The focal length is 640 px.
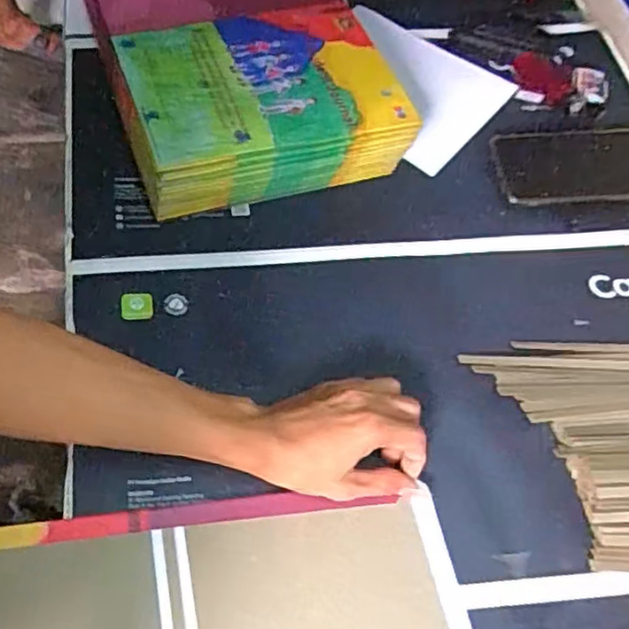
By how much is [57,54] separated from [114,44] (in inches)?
57.33

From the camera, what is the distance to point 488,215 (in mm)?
654

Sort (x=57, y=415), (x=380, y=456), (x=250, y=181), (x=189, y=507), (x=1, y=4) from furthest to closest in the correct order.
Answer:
(x=1, y=4) → (x=250, y=181) → (x=380, y=456) → (x=189, y=507) → (x=57, y=415)

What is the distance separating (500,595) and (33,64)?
1898 millimetres

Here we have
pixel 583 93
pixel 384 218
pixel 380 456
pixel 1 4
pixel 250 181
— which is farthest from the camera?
pixel 1 4

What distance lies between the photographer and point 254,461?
0.443 m

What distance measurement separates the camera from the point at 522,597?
0.492m

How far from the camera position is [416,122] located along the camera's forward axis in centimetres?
60.0

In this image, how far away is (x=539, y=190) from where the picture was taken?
2.221ft

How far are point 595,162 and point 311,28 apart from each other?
31.5 centimetres

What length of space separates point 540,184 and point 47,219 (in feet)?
4.159

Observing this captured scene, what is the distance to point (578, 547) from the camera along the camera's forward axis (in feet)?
1.705

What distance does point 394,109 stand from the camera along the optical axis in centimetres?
59.9

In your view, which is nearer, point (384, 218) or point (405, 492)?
point (405, 492)

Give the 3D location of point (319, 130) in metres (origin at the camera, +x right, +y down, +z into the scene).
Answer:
(0.001, -0.160, 0.559)

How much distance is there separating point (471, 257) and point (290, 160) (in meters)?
0.200

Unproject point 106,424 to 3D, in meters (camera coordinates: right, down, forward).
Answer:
(-0.134, 0.070, 0.391)

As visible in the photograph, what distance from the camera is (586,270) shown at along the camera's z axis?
658mm

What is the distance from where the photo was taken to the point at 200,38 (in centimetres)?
58.2

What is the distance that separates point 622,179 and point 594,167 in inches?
1.08

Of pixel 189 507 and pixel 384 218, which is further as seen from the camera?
pixel 384 218

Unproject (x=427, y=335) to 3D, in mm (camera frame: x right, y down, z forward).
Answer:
(91, 16, 574)

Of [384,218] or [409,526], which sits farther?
[384,218]
